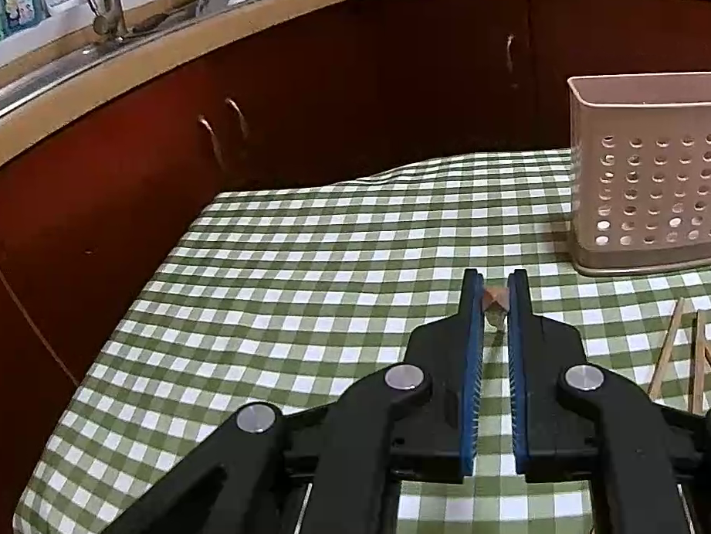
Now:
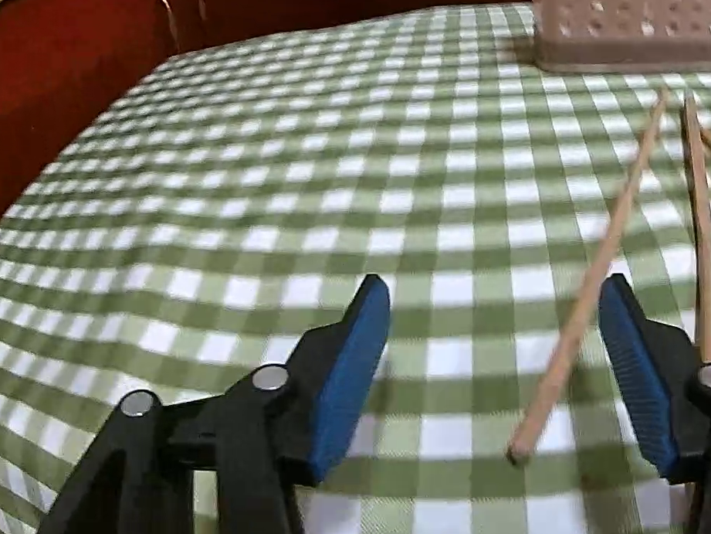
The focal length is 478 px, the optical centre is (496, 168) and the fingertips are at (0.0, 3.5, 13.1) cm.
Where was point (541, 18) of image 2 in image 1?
[579, 219]
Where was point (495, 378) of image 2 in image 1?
out of view
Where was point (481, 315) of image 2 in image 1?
[532, 528]
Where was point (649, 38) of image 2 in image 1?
[674, 243]
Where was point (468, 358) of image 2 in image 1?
out of view
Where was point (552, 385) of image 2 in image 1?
out of view
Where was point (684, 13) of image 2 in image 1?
[706, 221]
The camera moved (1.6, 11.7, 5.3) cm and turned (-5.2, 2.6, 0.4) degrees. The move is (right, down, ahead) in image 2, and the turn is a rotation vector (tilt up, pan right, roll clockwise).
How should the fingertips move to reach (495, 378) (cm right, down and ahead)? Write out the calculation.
In image 1: out of view, so can't triangulate
Estimated depth ≈ 13.9 cm
Right of the camera ≈ 0.0 cm
Down from the camera ≈ 6.6 cm
From the fingertips = (right, down, depth) - fingertips = (0.0, 6.6, 13.9) - (0.0, 3.5, 13.1) = (0.0, 3.1, 0.8) cm
If I closed now, would that point be between the fingertips? no
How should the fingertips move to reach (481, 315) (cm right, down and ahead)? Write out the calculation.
In image 1: (532, 528)
Lens distortion: too large to triangulate
Estimated depth ≈ 15.9 cm
Right of the camera ≈ -0.5 cm
Down from the camera ≈ 5.1 cm
From the fingertips = (right, down, depth) - fingertips = (-0.5, 5.1, 15.9) - (0.0, 3.5, 13.1) = (-0.5, 1.6, 2.8) cm
If I closed now, would that point be between the fingertips? no
